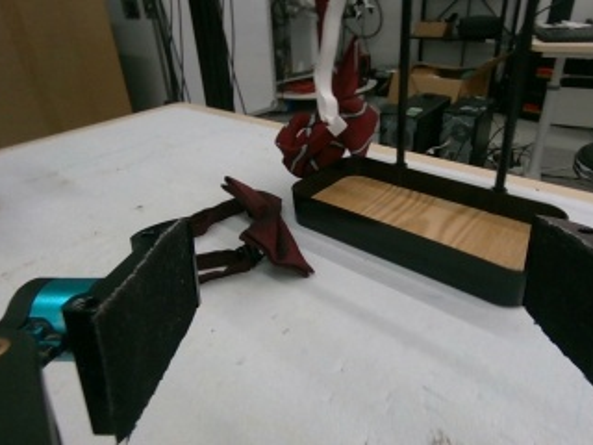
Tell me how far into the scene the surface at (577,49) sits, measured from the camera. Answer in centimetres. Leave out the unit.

110.1

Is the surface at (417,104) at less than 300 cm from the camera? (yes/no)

Yes

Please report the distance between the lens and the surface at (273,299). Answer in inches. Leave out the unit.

10.5

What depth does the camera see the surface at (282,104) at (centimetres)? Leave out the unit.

276.6

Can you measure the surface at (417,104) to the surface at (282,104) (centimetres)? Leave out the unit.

131.7

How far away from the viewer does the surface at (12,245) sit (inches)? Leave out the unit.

13.5

